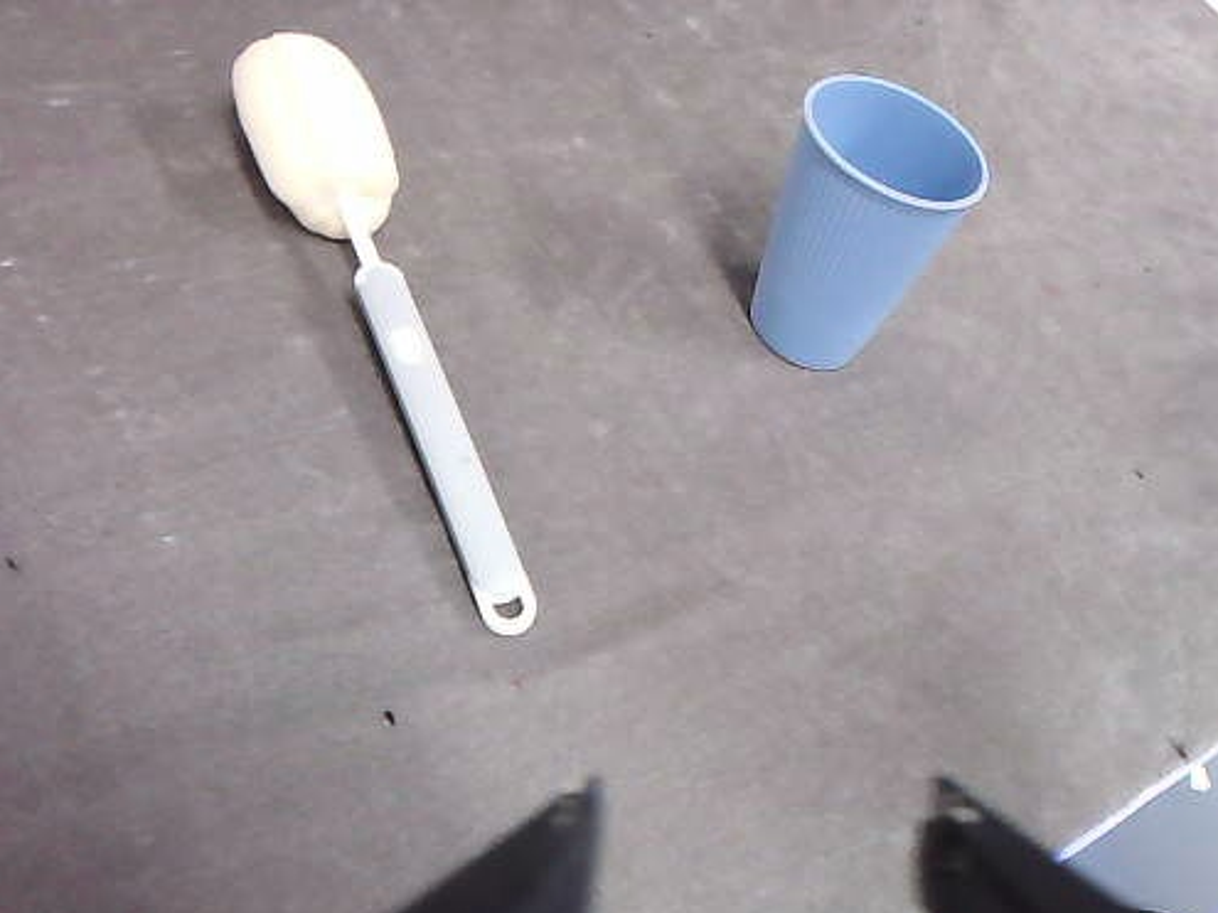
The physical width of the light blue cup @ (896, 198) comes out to 7 centimetres.
